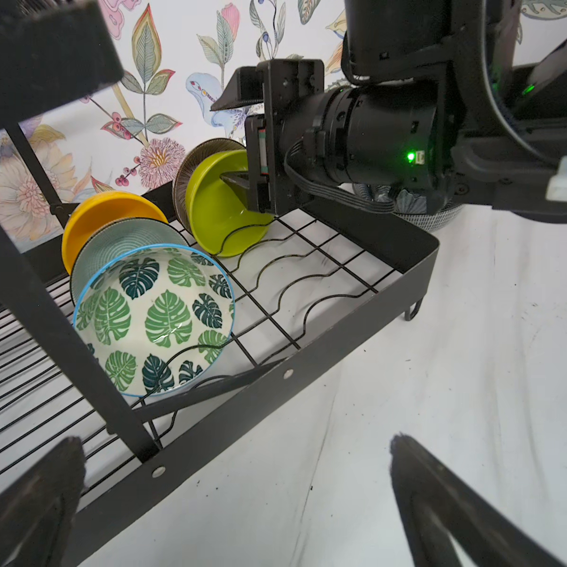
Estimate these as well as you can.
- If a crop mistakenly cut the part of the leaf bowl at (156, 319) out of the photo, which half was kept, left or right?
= right
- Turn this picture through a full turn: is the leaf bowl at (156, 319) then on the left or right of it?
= left
